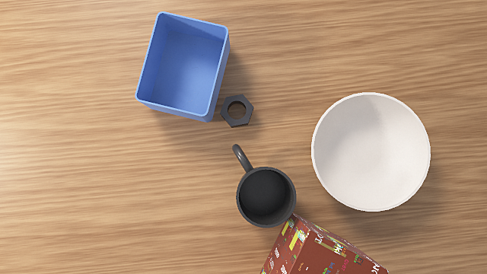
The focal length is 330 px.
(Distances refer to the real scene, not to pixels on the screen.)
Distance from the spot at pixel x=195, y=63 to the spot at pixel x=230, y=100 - 7.5 cm
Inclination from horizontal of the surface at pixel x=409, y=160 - 50 degrees
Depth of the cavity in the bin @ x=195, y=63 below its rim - 5.3 cm
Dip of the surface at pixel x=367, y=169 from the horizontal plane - 0 degrees
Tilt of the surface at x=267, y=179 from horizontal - 0 degrees
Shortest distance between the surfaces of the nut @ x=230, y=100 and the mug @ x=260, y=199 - 3.0 cm
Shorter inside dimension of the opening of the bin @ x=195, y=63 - 8.5 cm
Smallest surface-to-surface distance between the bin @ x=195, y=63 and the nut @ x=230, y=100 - 1.0 cm
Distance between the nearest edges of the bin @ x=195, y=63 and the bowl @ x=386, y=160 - 12.8 cm
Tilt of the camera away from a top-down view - 5 degrees
